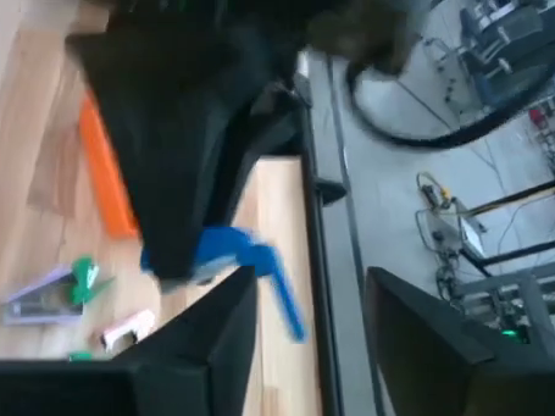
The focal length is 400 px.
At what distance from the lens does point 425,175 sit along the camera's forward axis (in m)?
3.479

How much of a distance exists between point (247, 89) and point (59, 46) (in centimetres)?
37.3

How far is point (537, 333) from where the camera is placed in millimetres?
2408

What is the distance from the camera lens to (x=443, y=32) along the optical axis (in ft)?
17.323

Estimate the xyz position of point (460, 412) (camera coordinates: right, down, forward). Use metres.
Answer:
(0.028, 0.032, 0.060)

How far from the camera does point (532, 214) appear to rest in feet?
12.370

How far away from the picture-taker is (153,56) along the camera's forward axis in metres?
0.120

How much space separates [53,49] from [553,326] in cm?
291.3

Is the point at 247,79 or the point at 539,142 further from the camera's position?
the point at 539,142

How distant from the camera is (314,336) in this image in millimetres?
517

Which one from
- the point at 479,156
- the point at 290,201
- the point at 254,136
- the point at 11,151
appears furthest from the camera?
the point at 479,156

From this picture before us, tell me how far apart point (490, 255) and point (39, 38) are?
12.265 feet

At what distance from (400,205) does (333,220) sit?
0.925m

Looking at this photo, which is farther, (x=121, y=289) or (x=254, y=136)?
(x=121, y=289)

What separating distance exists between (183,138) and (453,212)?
142.76 inches

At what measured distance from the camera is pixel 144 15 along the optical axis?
11.4cm

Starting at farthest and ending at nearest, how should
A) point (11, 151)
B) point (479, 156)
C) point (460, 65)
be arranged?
point (460, 65), point (479, 156), point (11, 151)

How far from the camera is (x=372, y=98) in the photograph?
330.8 cm

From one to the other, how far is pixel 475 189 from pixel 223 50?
183.88 inches

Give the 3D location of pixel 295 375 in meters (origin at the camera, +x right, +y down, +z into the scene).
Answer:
(0.022, 0.200, 0.471)

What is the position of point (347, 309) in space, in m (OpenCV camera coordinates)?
(0.353, 0.515, 2.011)

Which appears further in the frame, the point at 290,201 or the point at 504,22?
the point at 504,22

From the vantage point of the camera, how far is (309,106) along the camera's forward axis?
27.23 inches
